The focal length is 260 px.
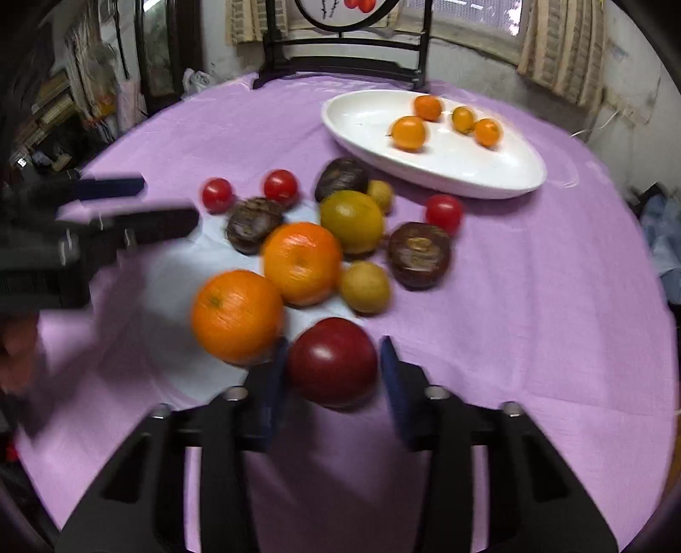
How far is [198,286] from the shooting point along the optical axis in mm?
150

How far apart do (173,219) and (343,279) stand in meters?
0.087

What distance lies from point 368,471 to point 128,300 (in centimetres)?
18.3

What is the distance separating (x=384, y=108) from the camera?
30.1 centimetres

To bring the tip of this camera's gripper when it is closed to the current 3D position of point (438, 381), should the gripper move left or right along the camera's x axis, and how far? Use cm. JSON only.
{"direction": "right", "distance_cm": 4.9}

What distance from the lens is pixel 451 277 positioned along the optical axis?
15.5cm

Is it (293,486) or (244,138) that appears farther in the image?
(244,138)

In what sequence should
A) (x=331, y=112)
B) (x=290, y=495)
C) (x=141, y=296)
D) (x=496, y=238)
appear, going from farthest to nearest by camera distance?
1. (x=331, y=112)
2. (x=496, y=238)
3. (x=141, y=296)
4. (x=290, y=495)

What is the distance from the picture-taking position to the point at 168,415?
0.060m

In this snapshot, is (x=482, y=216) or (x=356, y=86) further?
(x=356, y=86)

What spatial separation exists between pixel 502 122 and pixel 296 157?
34.5 centimetres

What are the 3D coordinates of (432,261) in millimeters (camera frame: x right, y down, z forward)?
(52, -9, 137)

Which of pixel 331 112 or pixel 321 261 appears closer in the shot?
pixel 321 261

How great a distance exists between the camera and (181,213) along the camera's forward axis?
96 mm

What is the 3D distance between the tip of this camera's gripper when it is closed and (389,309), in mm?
36

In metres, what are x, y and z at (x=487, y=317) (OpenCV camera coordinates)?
(0.090, 0.024, 0.137)

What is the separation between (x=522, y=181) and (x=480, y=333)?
18.5 cm

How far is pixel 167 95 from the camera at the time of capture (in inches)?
41.76

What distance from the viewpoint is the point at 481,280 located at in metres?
0.153

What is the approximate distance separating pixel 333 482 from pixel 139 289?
17.2 cm

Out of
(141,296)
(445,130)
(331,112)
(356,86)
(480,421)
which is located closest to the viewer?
(480,421)

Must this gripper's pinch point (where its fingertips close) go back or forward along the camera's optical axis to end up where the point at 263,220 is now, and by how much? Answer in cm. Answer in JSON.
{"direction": "forward", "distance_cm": 3.0}

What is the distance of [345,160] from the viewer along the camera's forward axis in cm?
17.8

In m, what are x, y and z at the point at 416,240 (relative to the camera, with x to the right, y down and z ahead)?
(0.045, -0.022, 0.144)

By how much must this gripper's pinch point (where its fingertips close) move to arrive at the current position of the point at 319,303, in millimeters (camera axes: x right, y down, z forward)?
(-11, -22, 16)

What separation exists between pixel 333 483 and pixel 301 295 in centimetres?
9.3

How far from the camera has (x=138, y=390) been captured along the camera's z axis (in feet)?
0.353
